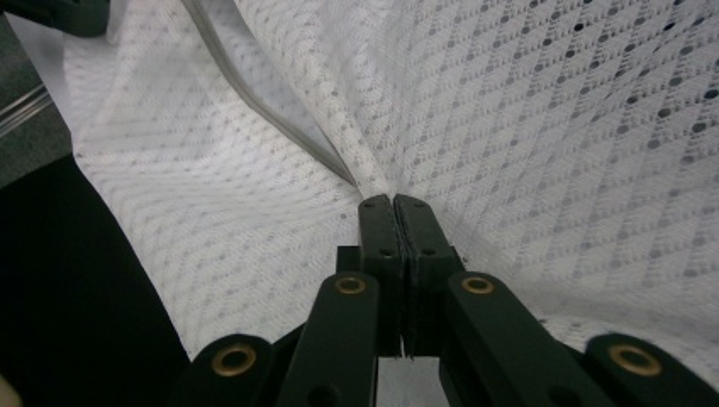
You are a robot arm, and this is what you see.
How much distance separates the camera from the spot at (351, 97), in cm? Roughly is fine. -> 15cm
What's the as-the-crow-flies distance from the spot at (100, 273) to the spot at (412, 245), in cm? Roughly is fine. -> 27cm
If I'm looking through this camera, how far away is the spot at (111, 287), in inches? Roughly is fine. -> 10in
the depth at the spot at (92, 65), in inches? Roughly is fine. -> 7in
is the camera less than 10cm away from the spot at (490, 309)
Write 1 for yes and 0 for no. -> 1
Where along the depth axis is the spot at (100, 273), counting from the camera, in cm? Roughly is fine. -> 26cm
